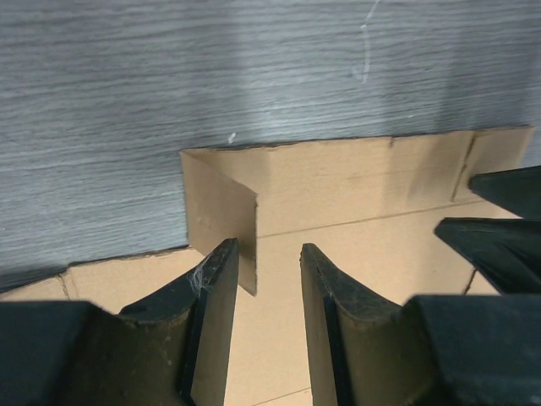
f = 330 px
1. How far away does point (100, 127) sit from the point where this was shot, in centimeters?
That's 14.9 centimeters.
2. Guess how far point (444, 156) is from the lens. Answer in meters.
Approximately 0.226 meters.
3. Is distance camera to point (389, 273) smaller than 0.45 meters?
yes
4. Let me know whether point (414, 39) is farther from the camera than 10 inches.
no
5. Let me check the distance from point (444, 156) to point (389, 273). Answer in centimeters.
10.1 centimeters
